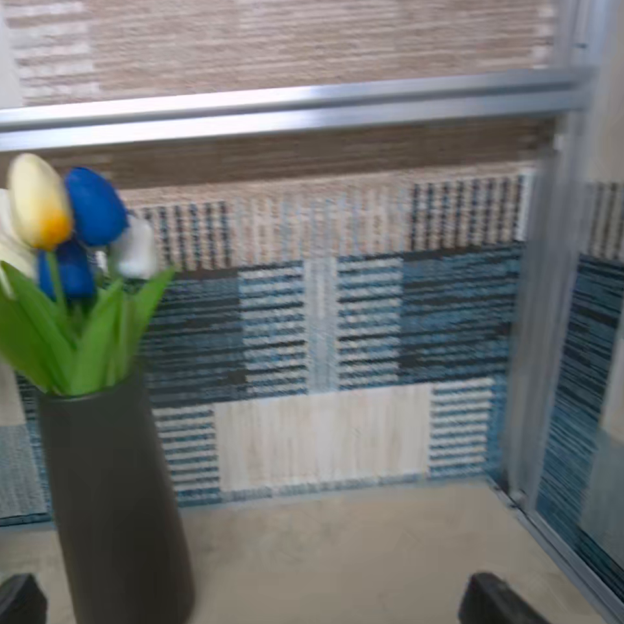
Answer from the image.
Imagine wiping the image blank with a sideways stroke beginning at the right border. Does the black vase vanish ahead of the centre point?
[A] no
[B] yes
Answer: [A] no
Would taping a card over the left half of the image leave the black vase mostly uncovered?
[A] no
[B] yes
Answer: [A] no
